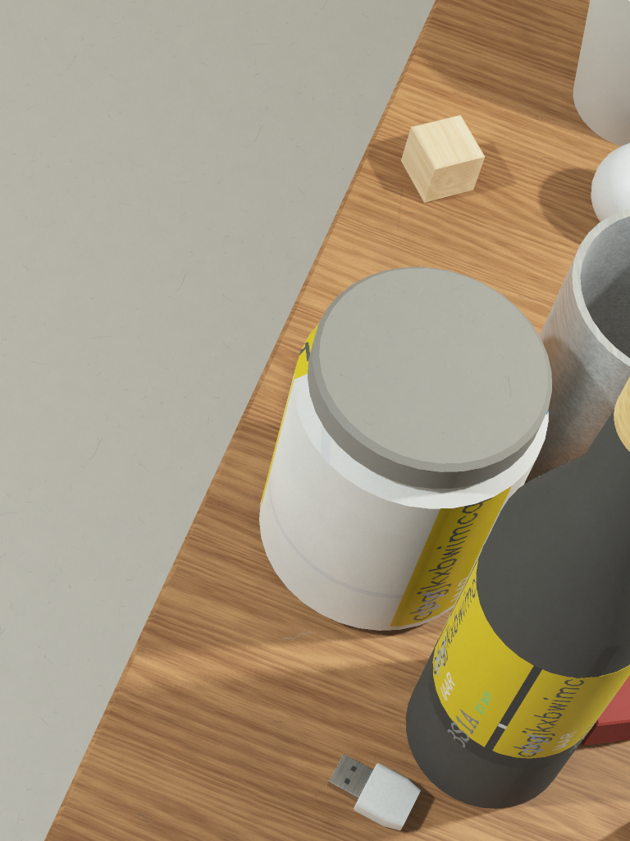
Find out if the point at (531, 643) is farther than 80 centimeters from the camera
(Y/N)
N
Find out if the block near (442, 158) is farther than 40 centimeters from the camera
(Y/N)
Y
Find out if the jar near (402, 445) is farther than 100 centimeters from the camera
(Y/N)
N
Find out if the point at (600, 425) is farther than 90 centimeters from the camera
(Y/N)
N
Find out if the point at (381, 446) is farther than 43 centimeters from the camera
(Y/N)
Y
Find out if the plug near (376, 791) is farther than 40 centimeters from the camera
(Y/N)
Y
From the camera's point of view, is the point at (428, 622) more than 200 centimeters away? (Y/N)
N
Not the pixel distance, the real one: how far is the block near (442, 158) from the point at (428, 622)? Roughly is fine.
About 21 centimeters apart.
